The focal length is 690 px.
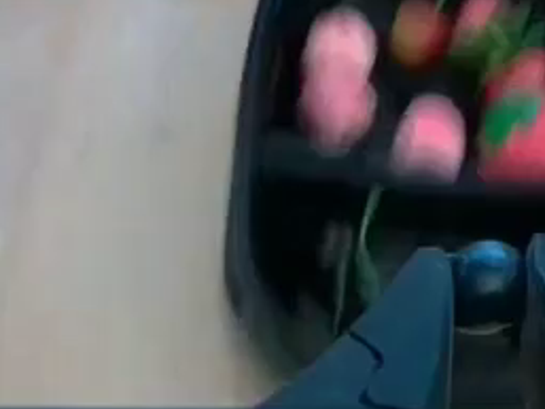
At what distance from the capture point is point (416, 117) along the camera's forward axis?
27.6 cm

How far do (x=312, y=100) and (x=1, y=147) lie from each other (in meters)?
0.12

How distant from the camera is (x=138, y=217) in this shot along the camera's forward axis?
28.4cm

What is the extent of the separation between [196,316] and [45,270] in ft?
0.19

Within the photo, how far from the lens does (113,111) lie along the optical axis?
1.024ft

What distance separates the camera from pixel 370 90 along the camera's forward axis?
30.4 cm

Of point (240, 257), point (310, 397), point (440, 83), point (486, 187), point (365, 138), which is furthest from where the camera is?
point (440, 83)

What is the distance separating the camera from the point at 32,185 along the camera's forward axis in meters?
0.29

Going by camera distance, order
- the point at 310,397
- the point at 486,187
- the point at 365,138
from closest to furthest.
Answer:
1. the point at 310,397
2. the point at 486,187
3. the point at 365,138

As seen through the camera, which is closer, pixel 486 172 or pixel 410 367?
pixel 410 367

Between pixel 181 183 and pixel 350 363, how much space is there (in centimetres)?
22.9

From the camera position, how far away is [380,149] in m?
0.28

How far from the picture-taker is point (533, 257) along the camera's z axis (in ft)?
0.32

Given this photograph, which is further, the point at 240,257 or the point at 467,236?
the point at 467,236

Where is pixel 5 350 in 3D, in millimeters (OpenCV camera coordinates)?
(-86, 48, 256)

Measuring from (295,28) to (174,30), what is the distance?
0.07m

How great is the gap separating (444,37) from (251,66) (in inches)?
4.39

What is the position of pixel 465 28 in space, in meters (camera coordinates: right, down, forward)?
(0.091, -0.083, 0.311)

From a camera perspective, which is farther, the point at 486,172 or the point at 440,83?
the point at 440,83

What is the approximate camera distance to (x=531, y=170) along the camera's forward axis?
0.26 m

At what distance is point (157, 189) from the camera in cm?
29.1

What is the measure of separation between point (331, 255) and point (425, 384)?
18.7 centimetres

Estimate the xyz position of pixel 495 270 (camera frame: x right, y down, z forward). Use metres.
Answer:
(0.034, 0.010, 0.101)
